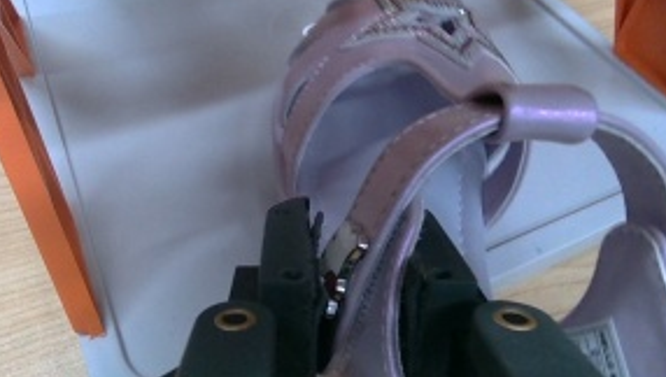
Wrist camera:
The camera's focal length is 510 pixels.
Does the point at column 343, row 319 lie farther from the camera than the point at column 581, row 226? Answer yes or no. No
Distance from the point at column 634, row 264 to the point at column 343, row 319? 62 mm
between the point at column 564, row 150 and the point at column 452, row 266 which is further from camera The point at column 564, row 150
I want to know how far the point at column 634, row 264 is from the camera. 102 mm
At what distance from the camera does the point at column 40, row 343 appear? 133 mm
